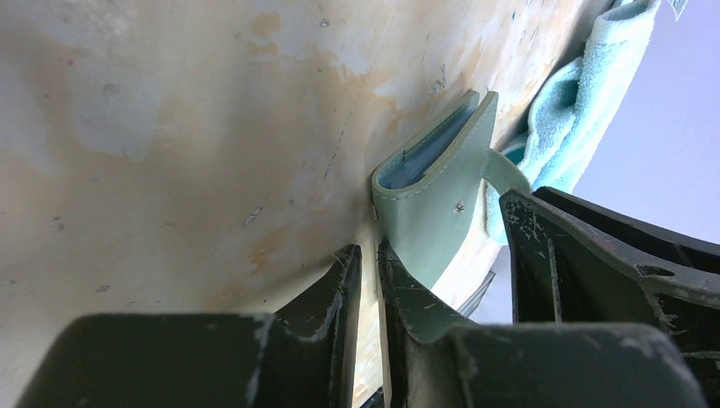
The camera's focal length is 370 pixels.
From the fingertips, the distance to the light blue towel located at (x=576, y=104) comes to 24.3 cm.
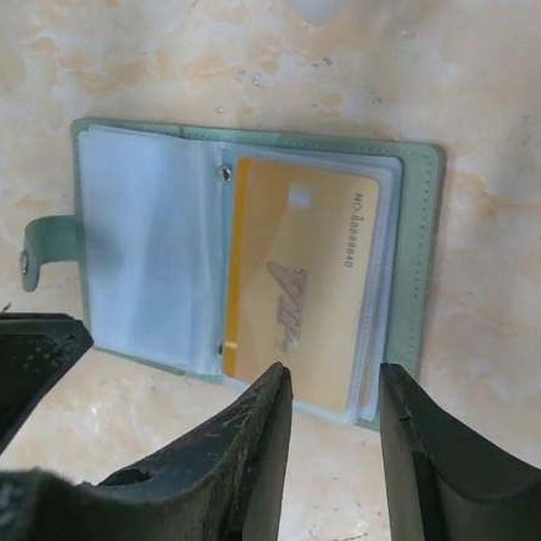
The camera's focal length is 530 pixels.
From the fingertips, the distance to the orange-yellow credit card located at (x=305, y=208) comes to 6.8 cm.
